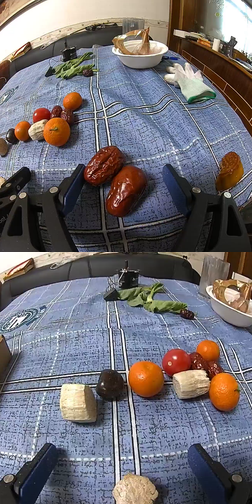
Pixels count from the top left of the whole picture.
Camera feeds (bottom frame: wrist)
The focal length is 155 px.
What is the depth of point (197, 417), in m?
0.128
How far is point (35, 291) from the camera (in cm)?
40.2
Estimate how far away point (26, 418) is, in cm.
12.7
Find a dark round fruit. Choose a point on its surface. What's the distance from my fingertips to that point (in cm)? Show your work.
Where the fingertips would meet: pixel (122, 440), depth ≈ 13.1 cm
Dark round fruit: pixel (109, 384), depth ≈ 13.1 cm
Ahead = object depth − fingertip depth = 13.1 − 13.1 = 0.0 cm
Right of the fingertips ≈ -1.1 cm
Down from the fingertips ≈ -4.8 cm
Straight-line distance = √(ahead² + right² + down²) = √(0.0² + (-1.1)² + (-4.8)²) = 4.9 cm
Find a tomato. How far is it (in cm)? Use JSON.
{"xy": [176, 361], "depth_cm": 13.9}
